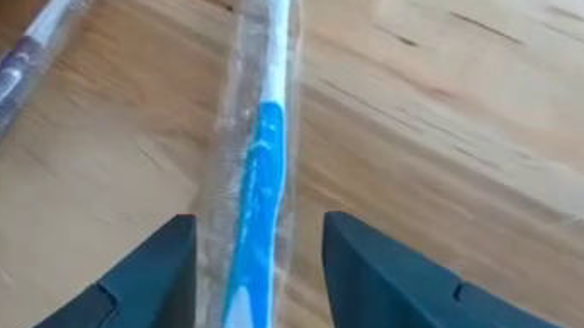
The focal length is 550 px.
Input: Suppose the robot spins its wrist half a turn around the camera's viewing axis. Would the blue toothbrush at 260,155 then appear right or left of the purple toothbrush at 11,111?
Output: left
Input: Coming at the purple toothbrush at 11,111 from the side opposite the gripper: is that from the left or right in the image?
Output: left
